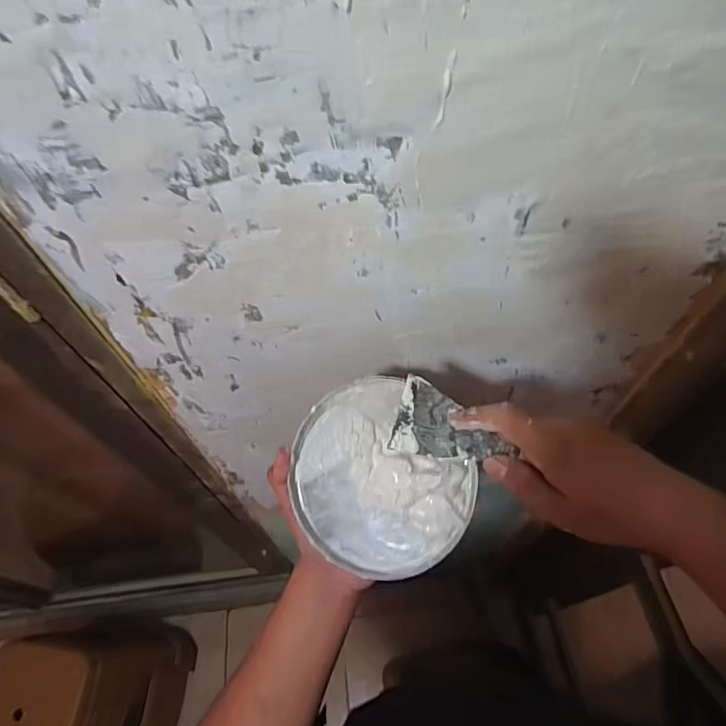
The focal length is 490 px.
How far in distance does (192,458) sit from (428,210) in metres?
0.512

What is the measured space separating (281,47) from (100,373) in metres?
0.367

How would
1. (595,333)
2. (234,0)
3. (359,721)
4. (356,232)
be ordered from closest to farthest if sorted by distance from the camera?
(234,0) < (356,232) < (595,333) < (359,721)

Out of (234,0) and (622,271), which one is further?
(622,271)

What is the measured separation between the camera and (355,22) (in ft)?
0.753

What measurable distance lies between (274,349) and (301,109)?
0.827ft

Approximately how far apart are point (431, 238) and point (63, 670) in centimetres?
137.8

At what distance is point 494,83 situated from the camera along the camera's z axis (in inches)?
10.50

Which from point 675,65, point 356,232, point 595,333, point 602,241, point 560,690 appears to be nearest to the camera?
point 675,65

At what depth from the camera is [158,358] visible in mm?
461

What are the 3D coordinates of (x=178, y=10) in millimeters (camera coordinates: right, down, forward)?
(-88, -169, 215)

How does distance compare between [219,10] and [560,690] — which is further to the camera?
[560,690]

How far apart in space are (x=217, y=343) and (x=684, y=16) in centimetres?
40.6

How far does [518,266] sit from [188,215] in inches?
10.46

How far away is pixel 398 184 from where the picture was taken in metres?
0.322

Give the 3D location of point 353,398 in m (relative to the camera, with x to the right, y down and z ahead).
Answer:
(-0.009, 0.028, 0.425)

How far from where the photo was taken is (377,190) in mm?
324

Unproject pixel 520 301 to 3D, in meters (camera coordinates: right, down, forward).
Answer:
(0.146, -0.059, 0.453)

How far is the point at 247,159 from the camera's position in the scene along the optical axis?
29.1 centimetres

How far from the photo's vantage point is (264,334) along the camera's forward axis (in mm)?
454

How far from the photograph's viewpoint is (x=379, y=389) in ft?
1.405

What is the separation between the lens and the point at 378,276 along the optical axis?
39.8cm

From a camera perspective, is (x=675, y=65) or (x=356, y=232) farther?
(x=356, y=232)
